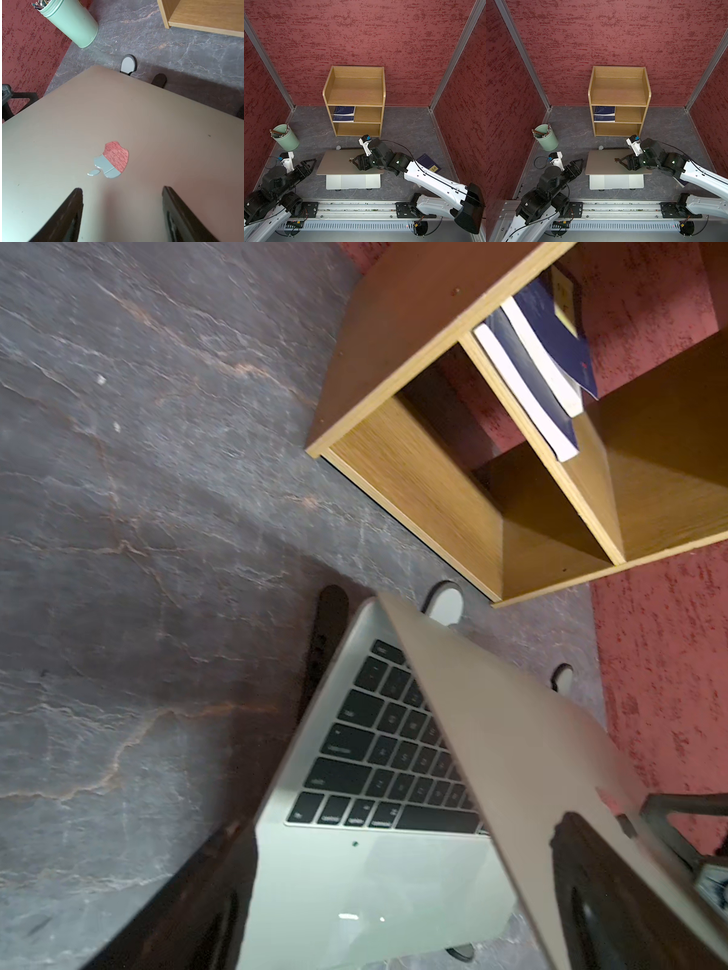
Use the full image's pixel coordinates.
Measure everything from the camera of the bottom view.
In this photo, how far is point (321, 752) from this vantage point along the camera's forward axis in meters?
0.216

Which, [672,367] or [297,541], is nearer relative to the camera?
[297,541]

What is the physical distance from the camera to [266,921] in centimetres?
22.3

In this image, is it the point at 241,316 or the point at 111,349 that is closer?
the point at 111,349

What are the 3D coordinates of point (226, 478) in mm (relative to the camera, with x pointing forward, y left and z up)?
(317, 101, 90)

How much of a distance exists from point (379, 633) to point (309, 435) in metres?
0.237

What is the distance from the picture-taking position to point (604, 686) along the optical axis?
85.2 cm

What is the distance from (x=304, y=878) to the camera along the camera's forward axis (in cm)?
23.0

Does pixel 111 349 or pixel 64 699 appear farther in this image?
pixel 111 349

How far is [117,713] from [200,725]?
0.147 ft

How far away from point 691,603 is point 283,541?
0.862 meters

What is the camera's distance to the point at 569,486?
0.352m

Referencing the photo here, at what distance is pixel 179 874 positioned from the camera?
0.079m

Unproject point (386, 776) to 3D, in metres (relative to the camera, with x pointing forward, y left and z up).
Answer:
(0.244, -0.014, -0.095)

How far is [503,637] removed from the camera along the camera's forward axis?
55.7cm

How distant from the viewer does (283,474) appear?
35.5cm

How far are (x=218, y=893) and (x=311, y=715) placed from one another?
12.7 cm

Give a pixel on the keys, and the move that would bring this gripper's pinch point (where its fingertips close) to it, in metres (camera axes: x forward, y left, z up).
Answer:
(386,747), offset (0.143, -0.004, -0.027)
